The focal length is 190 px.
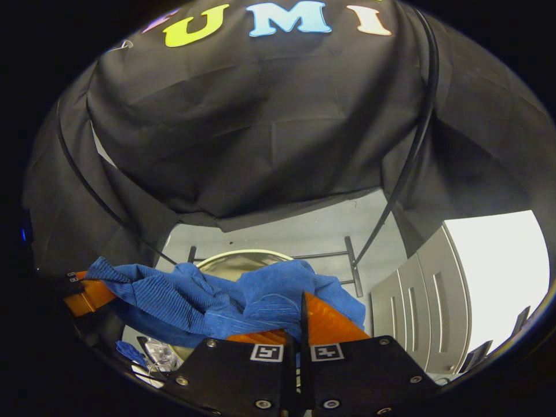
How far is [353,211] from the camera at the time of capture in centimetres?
98.7

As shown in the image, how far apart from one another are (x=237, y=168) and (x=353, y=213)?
2.215 feet

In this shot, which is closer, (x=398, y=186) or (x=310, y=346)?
(x=310, y=346)

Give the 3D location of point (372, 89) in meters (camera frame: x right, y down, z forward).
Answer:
(0.393, -0.602, 0.574)

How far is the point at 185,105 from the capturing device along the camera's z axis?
0.561 m

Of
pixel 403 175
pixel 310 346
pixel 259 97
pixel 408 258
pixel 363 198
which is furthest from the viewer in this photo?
pixel 363 198

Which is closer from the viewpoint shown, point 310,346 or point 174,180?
point 310,346

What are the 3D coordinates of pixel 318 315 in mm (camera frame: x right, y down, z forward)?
(25, 79, 100)

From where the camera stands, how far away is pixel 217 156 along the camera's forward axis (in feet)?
2.502

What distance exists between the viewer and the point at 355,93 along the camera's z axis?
0.598 metres

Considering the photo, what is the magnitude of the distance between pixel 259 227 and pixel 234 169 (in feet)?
1.288

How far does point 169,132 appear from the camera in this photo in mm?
635

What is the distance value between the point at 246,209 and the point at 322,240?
17.65 inches

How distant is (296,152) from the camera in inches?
31.52

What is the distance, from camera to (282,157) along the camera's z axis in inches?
31.86

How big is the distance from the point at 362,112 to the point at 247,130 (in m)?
0.517

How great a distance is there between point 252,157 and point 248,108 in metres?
0.252

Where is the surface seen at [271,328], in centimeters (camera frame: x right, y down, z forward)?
(-0.6, 8.5, 9.3)

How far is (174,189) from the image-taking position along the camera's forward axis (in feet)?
2.778

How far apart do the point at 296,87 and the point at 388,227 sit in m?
0.923

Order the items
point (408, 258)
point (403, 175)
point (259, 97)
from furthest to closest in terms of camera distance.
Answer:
point (408, 258), point (259, 97), point (403, 175)

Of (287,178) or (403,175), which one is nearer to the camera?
(403,175)

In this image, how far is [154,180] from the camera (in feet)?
2.554
